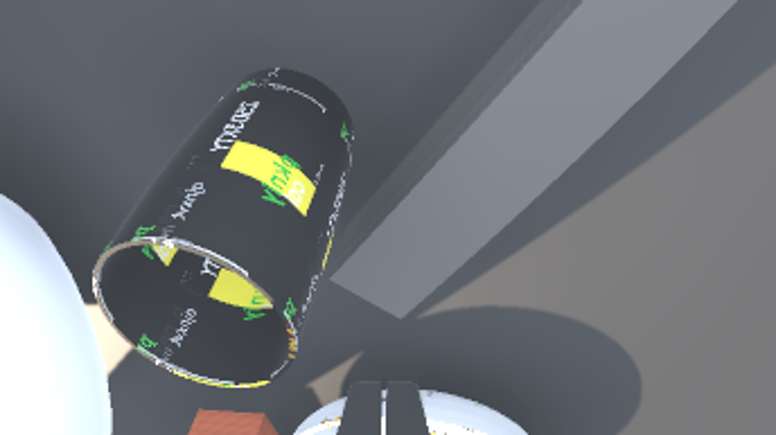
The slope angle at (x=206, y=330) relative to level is 90 degrees.
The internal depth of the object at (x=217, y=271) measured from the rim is 6.5 centimetres.
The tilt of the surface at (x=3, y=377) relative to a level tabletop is 87 degrees.
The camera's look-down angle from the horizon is 48 degrees.
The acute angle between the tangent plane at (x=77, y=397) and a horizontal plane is 76 degrees.
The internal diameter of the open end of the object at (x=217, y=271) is 4.1 centimetres.
